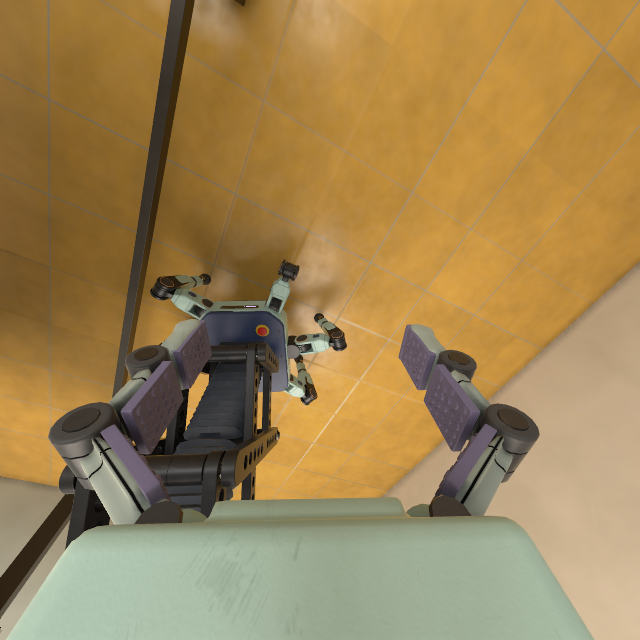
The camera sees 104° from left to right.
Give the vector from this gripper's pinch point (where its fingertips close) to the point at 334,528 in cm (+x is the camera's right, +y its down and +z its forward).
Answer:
(0.9, 2.5, -9.7)

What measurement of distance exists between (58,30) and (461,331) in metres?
1.808

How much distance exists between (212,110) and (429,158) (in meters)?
0.759

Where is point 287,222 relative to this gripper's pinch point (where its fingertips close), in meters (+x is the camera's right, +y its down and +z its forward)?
(-0.122, -0.397, 0.854)

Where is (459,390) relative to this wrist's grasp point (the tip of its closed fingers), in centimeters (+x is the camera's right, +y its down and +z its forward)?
(5.9, 1.6, -4.6)

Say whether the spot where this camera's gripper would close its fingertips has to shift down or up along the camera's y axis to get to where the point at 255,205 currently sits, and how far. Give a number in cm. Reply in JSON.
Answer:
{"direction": "up", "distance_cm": 44.9}

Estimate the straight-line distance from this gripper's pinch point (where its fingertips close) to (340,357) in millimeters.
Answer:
1208

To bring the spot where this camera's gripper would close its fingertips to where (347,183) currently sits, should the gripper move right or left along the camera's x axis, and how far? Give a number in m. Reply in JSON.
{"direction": "right", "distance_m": 0.110}

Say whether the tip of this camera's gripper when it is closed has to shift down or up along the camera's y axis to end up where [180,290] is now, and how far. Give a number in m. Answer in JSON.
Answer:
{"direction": "up", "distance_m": 0.111}

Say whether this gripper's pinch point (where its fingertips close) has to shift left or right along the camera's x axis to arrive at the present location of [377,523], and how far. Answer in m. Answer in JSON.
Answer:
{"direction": "right", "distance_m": 0.017}

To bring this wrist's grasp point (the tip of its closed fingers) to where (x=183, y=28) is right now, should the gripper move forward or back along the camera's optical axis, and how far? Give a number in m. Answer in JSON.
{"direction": "forward", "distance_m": 0.443}

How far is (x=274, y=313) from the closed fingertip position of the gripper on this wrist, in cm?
75.1

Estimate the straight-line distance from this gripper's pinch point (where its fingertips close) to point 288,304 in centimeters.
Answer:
103.9

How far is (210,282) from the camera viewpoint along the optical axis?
1100mm

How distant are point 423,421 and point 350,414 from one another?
0.482 m

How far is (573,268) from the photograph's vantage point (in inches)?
44.74

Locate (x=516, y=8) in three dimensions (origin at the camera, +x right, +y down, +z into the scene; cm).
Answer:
(57.6, -91.3, 73.5)

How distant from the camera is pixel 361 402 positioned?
1.496m

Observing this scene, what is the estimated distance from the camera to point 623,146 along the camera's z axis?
91.4 centimetres

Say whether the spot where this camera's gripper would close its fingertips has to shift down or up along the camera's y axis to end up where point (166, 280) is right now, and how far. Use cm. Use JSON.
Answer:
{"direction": "up", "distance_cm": 14.0}
